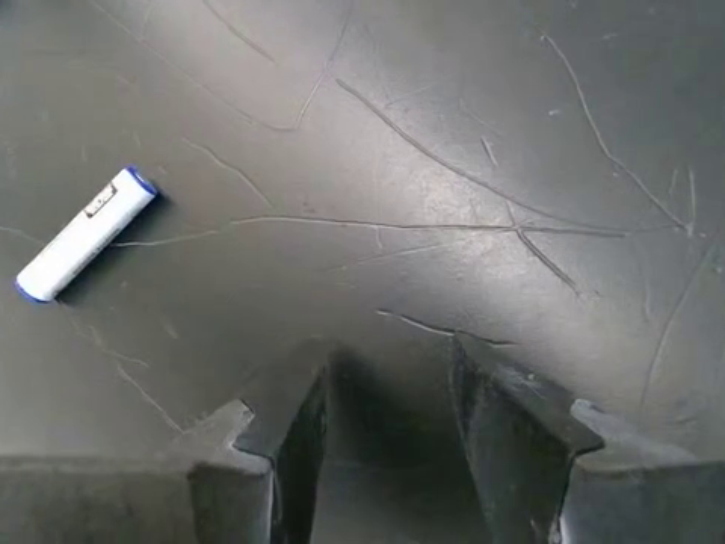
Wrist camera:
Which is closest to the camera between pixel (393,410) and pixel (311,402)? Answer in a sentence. When pixel (393,410) and pixel (311,402) are compared by distance to the camera, the closer is pixel (311,402).
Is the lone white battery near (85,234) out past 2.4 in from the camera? yes
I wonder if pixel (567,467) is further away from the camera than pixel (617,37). no
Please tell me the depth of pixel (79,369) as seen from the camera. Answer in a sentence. The camera sees pixel (79,369) at a depth of 5.0 in.
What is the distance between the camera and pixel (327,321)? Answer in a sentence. The distance between the lens and pixel (327,321) is 4.8 in.
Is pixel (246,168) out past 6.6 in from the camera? no
